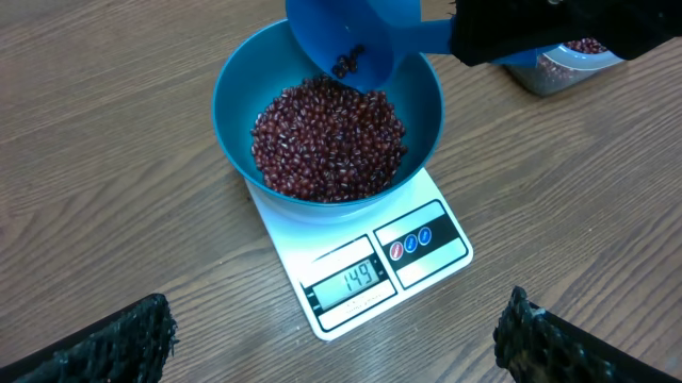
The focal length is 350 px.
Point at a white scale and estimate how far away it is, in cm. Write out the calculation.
Pixel: (360, 262)
Edges: (282, 264), (437, 187)
Span in pixels = sqrt((437 - 282)^2 + (264 - 187)^2) = 173 px
True span ≈ 15.2 cm
Distance = focal length * true span / span in pixels = 350 * 15.2 / 173 = 30.8 cm
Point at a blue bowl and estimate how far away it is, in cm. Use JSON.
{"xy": [269, 65], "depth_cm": 29.2}
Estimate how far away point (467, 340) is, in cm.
28.6
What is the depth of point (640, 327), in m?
0.296
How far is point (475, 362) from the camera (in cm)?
28.0
